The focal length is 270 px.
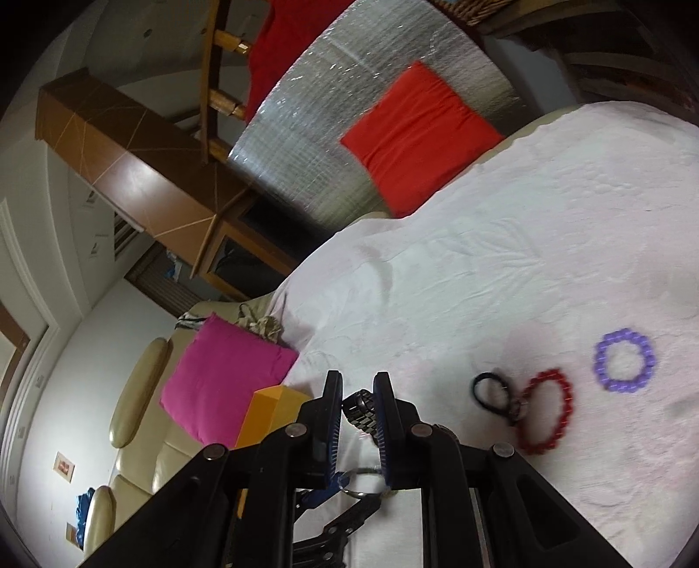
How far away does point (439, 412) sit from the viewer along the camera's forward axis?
0.847 ft

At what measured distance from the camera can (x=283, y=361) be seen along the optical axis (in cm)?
70.3

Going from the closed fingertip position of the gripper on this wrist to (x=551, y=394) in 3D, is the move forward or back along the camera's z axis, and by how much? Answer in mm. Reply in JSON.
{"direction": "forward", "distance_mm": 40}

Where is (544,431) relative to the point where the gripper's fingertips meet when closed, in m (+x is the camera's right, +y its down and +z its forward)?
(0.152, 0.062, 0.028)

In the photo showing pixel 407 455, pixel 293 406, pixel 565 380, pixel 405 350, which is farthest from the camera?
pixel 293 406

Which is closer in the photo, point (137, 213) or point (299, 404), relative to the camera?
point (299, 404)

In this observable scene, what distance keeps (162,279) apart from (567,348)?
5.306 metres

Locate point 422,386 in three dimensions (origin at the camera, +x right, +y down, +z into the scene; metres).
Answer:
(0.080, 0.093, 0.297)

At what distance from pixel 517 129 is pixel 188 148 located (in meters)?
1.393

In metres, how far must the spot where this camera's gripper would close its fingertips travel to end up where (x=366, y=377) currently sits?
0.274

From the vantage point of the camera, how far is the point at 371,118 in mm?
718

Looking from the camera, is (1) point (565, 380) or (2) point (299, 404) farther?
(2) point (299, 404)

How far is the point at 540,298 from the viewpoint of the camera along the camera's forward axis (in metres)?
0.224

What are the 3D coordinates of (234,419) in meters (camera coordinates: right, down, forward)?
(-0.313, 0.294, 0.616)

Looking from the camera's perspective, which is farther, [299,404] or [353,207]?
[353,207]

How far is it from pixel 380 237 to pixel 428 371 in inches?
16.01

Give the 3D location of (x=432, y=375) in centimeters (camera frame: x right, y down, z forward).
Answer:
(9.1, 7.8, 29.3)

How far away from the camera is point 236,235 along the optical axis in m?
0.965

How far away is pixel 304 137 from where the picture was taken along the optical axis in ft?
2.768

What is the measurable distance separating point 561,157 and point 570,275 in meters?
0.245

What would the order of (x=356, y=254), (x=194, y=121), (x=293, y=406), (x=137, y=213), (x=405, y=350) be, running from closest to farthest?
(x=405, y=350), (x=293, y=406), (x=356, y=254), (x=137, y=213), (x=194, y=121)

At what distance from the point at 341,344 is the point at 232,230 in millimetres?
723

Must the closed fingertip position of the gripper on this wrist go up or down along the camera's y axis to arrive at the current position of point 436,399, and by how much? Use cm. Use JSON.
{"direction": "down", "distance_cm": 6.4}

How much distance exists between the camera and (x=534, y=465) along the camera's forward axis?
146 millimetres

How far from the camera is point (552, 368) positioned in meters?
0.181

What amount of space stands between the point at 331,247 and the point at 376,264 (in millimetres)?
222

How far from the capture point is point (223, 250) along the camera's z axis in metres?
1.043
